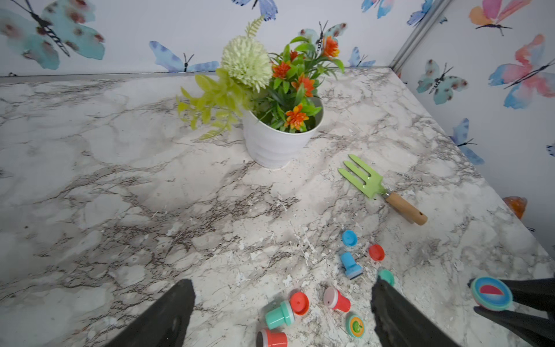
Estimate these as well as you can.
Give the depth of the spot at (288, 234) relative to the camera. Reply in plain English.
The spot at (288, 234) has a depth from the camera of 0.320 meters.

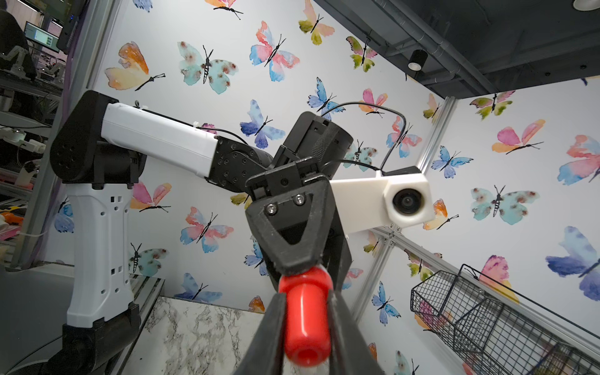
Give the depth of the spot at (466, 270) relative to the camera. Reply in plain English.
The spot at (466, 270) has a depth from the camera of 0.598 meters.

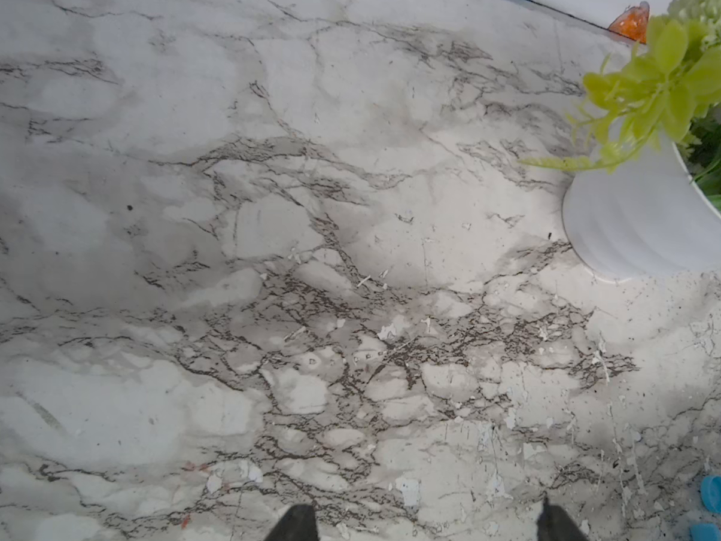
Give the depth of the spot at (284, 456) relative to the camera. Reply in plain English.
The spot at (284, 456) has a depth from the camera of 0.225 meters.

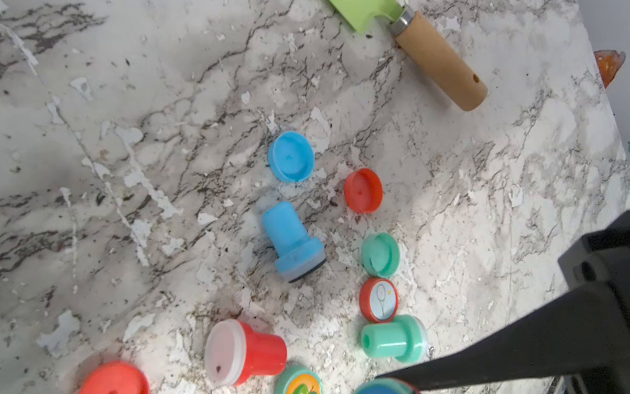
Give the depth of the spot at (62, 385) relative to the camera. Reply in plain English.
The spot at (62, 385) has a depth from the camera of 0.130 meters.

